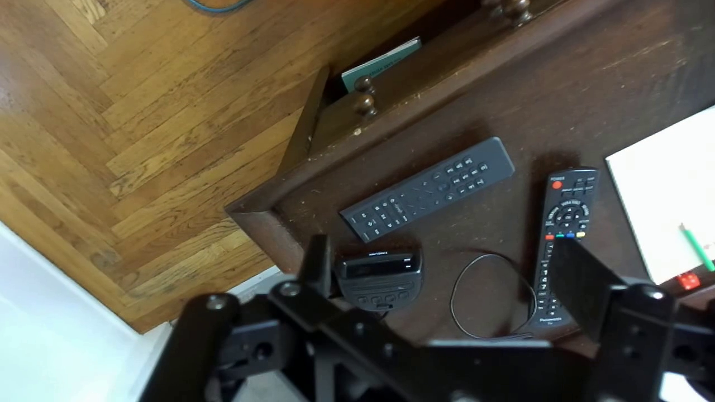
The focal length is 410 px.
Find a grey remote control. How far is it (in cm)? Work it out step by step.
Position in the image: (428, 190)
Edge pixels: (351, 227), (507, 153)
Span in the image = sqrt((507 - 351)^2 + (227 - 153)^2) = 173 px
Physical span ≈ 17.0 cm
Depth = focal length * physical span / span in the image = 410 * 17.0 / 173 = 40.3 cm
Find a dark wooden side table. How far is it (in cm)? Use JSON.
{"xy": [558, 101], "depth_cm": 37.8}
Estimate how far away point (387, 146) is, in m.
0.404
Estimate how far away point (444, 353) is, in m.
0.090
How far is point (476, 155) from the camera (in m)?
0.381
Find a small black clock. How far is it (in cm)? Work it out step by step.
Position in the image: (381, 287)
Edge pixels: (339, 284), (422, 278)
Span in the image = sqrt((422 - 339)^2 + (284 - 278)^2) = 83 px
Physical span ≈ 9.3 cm
Depth = focal length * physical span / span in the image = 410 * 9.3 / 83 = 45.9 cm
